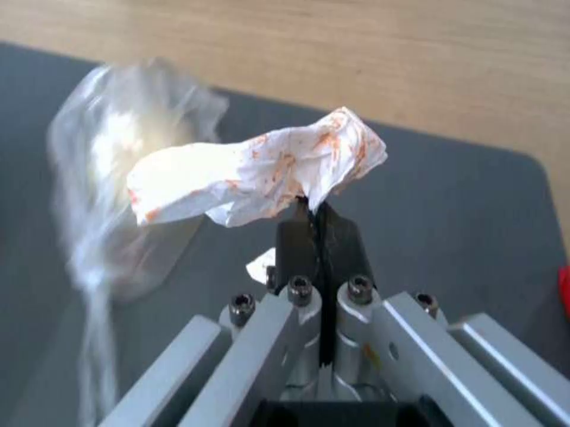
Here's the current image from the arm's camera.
In this photo, of the spot at pixel x=537, y=281 and the spot at pixel x=472, y=66, the one closer to the camera is the spot at pixel x=537, y=281.
In this image, the depth of the spot at pixel x=428, y=131 is roughly 10.4 inches.
Comparing the spot at pixel x=478, y=210 with the spot at pixel x=526, y=38, the object at greater depth is the spot at pixel x=526, y=38.
In camera coordinates, the spot at pixel x=516, y=95 has a depth of 11.4 inches.
Looking through the camera, the spot at pixel x=349, y=280 is about 3.8 inches away.
Measured point to point, the spot at pixel x=537, y=281 and the spot at pixel x=349, y=280 are 7.9 inches apart.
